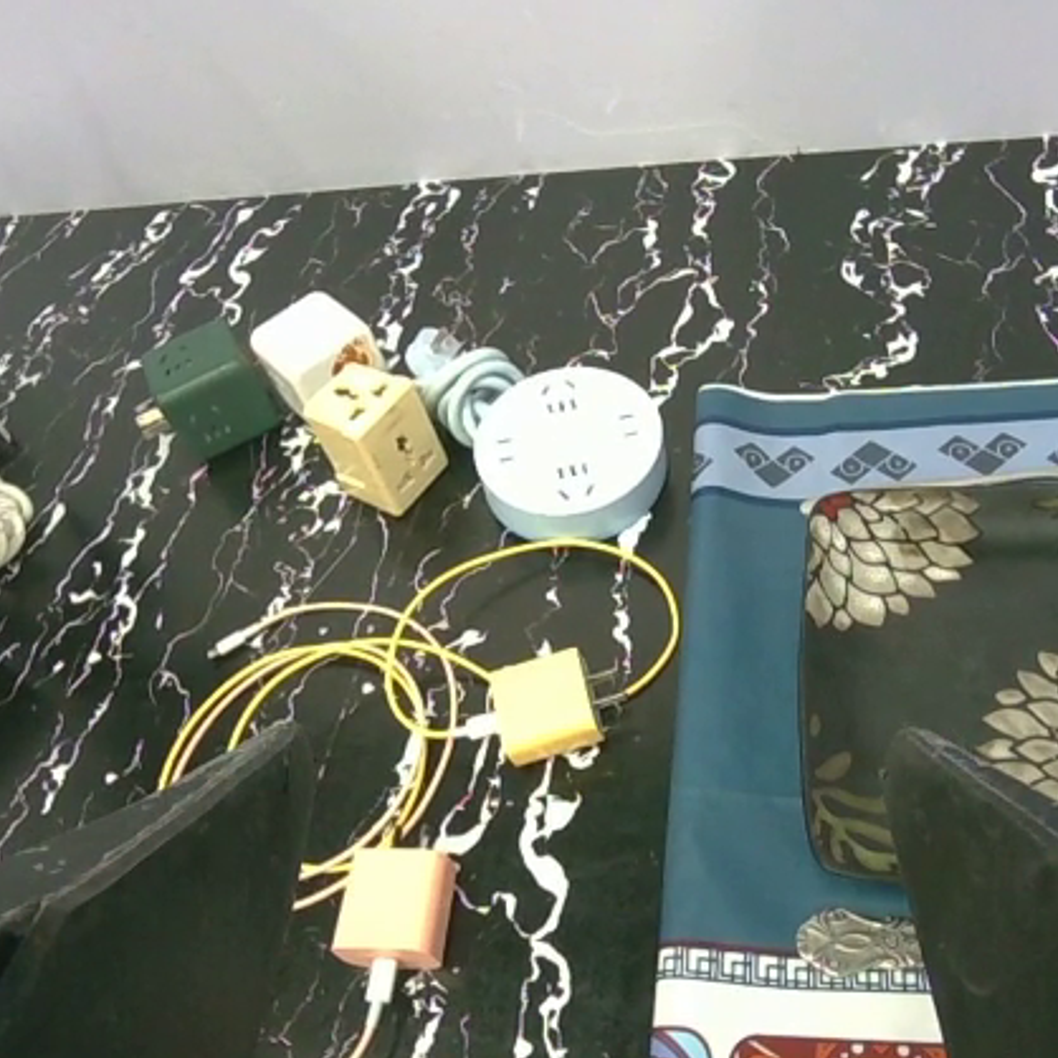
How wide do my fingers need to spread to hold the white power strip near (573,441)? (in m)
About 0.101 m

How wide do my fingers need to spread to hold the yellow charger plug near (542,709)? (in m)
About 0.043 m

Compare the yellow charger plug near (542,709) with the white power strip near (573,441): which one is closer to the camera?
The yellow charger plug

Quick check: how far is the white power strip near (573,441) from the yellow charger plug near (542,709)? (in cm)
About 15.8 cm

